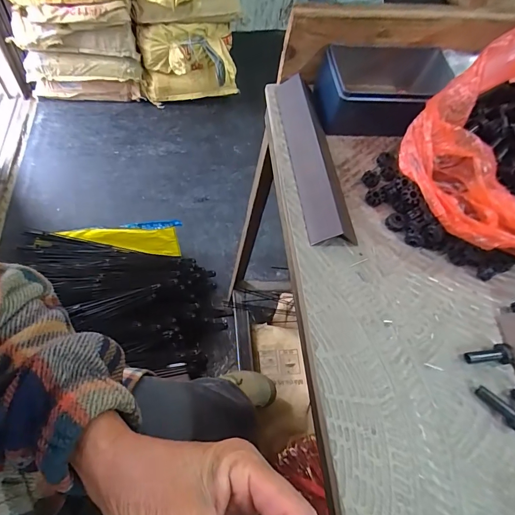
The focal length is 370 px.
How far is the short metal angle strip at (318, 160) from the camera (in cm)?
41.1
